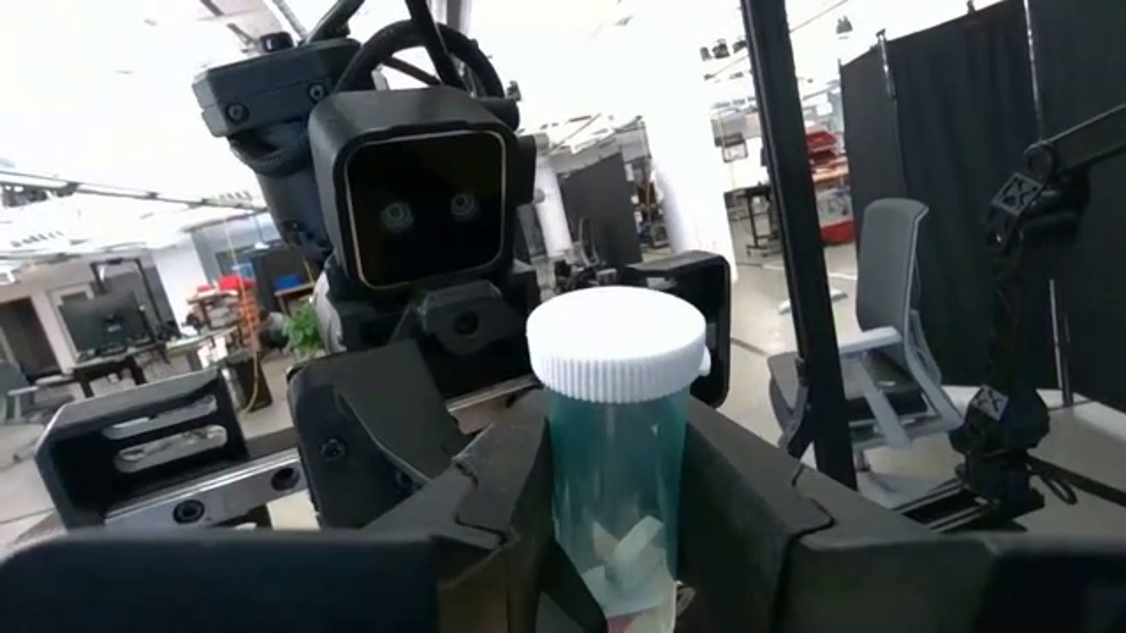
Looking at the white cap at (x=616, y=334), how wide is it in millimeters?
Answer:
Roughly 26mm.
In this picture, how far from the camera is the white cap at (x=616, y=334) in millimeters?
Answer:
About 85mm from the camera.
